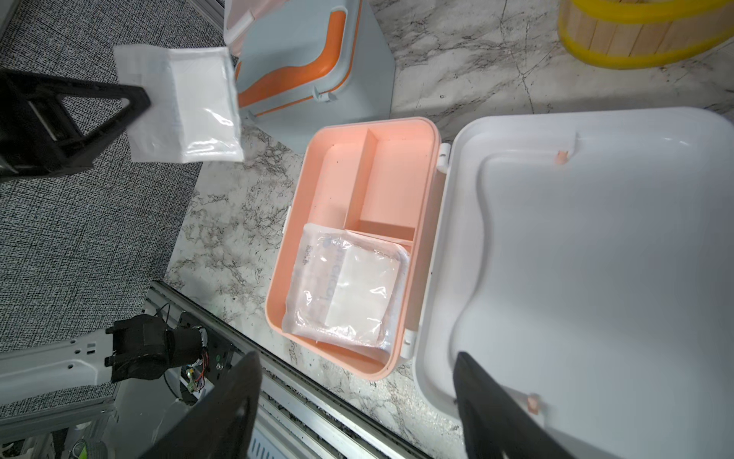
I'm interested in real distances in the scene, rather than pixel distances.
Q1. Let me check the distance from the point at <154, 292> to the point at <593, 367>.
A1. Approximately 86.2 centimetres

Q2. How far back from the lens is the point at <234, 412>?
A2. Approximately 7.3 centimetres

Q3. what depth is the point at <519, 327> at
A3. Approximately 19.4 centimetres

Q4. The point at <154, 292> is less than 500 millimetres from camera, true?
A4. No

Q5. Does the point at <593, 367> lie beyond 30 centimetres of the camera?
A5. No

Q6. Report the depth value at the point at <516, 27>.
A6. Approximately 35.6 centimetres

